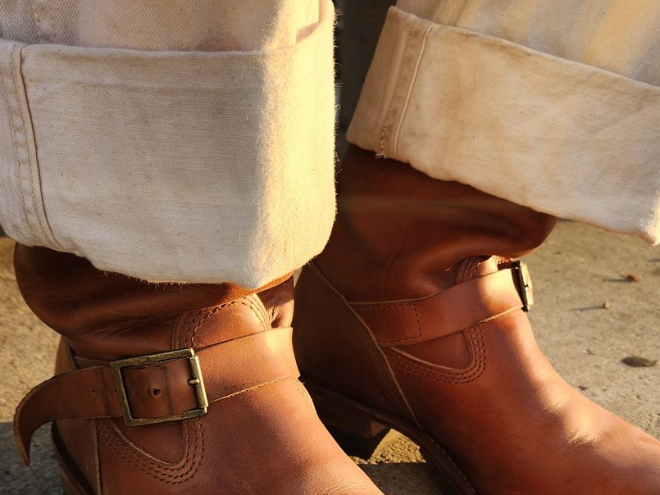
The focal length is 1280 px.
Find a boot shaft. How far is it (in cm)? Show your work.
Position in the image: (418, 231)
Edges: (334, 231), (549, 231)
Apparent span = 549 - 334 = 215 px
True span ≈ 12.7 cm
Depth = focal length · true span / apparent span = 1280 · 12.7 / 215 = 75.6 cm
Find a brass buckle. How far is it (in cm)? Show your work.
Position in the image: (160, 362)
Edges: (116, 388), (203, 383)
Apparent span = √((203 - 116)² + (388 - 383)²) = 87 px
True span ≈ 4.3 cm
Depth = focal length · true span / apparent span = 1280 · 4.3 / 87 = 63.3 cm
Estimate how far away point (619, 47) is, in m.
0.681
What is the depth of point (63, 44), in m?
0.533
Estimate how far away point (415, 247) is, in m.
0.751
